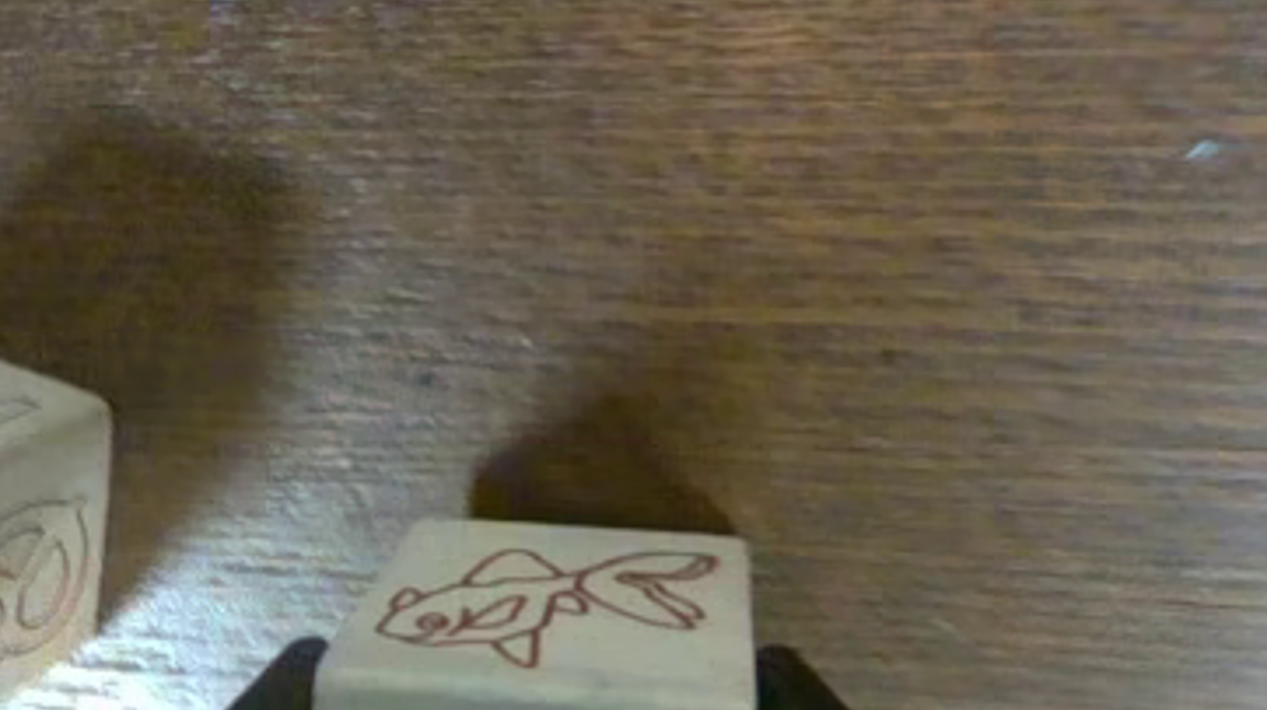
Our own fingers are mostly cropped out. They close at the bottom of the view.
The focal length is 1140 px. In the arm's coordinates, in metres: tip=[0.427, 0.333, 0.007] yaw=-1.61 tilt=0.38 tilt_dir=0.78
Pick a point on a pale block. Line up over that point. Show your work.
Pale block: pixel (533, 690)
Where the gripper would land: (533, 703)
Offset right in the image ≈ 0.005 m
Offset up in the image ≈ 0.010 m
Image right, in the arm's axes = (cos(yaw), sin(yaw)) = (cos(-1.61), sin(-1.61)) = (-0.039, -0.999)
Image up, in the arm's axes = (-sin(yaw), cos(yaw)) = (0.999, -0.039)
Move = offset right × image right + offset up × image up = 0.005 × (-0.039, -0.999) + 0.010 × (0.999, -0.039) = (0.010, -0.005) m
New position = tip + move = (0.427, 0.333) + (0.010, -0.005) = (0.437, 0.328) m
Length of the move = √(0.010² + (-0.005)²) = 0.011 m
Already lined up (within 0.02 m)? 0.011 < 0.02, so yes
